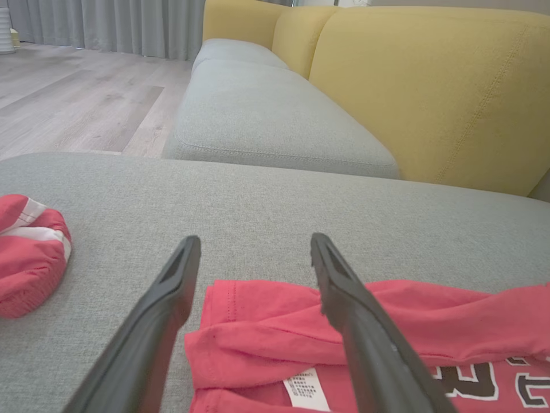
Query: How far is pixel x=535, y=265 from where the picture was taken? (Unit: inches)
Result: 13.3 inches
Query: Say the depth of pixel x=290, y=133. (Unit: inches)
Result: 25.7 inches
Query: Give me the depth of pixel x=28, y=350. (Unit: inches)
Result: 6.3 inches
